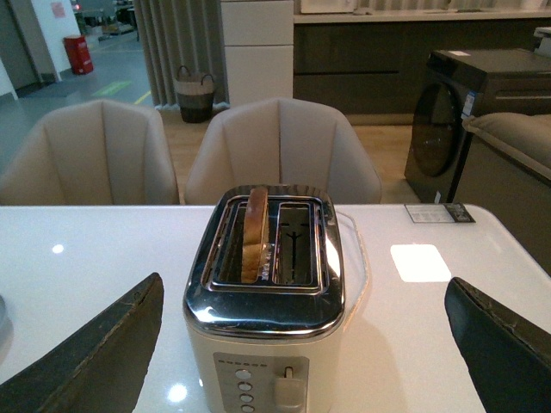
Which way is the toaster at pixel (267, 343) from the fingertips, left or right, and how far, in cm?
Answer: Seen from the wrist camera, the toaster at pixel (267, 343) is offset from the fingertips by 1.5 centimeters to the left.
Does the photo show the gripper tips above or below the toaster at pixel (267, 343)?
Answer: The gripper tips appear above the toaster at pixel (267, 343) in the photo.
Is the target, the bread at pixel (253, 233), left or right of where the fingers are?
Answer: Horizontally, the bread at pixel (253, 233) is offset from the gripper to the left.
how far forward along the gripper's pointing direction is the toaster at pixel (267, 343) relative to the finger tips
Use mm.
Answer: Measured along the approach axis, the fingertips are short of the toaster at pixel (267, 343) by 113 millimeters.
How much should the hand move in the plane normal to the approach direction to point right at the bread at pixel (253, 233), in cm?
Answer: In the gripper's own frame, pointing the fingers straight at the bread at pixel (253, 233) calls for a shift of 3.1 centimeters to the left and 12.5 centimeters down.
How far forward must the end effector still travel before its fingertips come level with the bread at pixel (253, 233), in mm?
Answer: The forward offset of the bread at pixel (253, 233) from the gripper's fingertips along the approach axis is 214 millimeters.
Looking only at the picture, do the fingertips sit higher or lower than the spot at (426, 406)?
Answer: The fingertips are higher in the picture.
